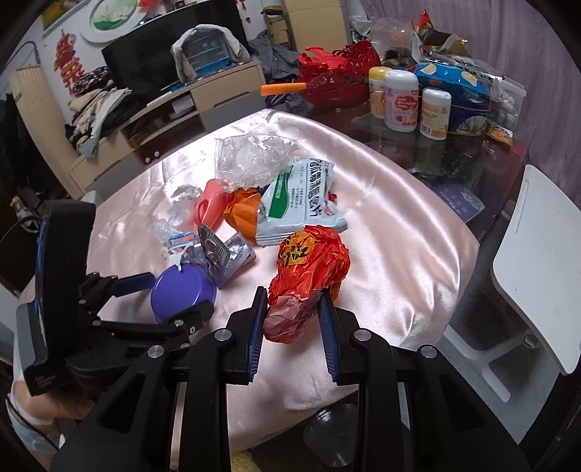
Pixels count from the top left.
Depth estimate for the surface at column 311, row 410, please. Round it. 13 cm
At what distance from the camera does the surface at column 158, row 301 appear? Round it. 18 cm
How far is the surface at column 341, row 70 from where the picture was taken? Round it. 31 cm
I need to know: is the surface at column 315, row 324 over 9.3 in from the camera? no
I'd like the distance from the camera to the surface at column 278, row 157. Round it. 21 cm
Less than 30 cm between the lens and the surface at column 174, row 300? yes
